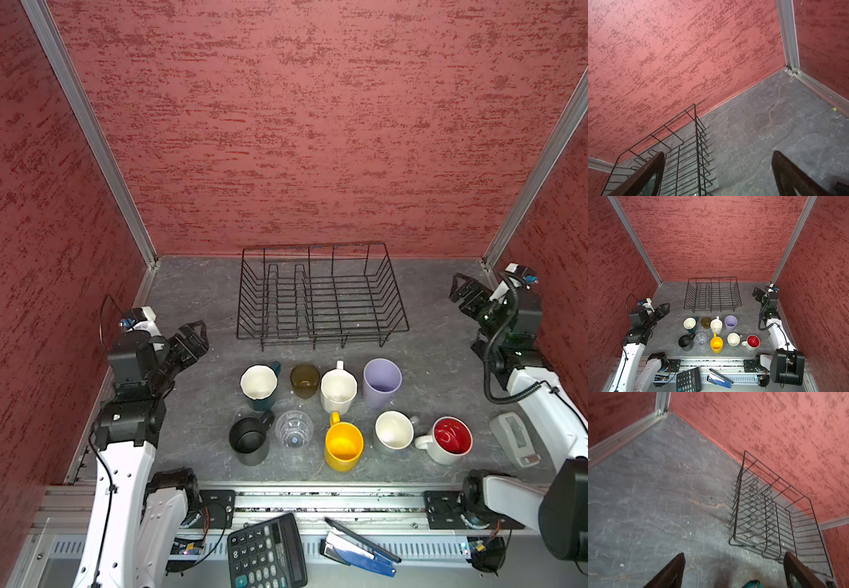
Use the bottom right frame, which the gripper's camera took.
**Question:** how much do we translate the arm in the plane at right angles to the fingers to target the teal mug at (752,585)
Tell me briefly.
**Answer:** Correction is 4.6 centimeters to the right and 21.7 centimeters down.

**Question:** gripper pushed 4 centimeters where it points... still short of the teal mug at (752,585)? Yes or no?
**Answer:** Yes.

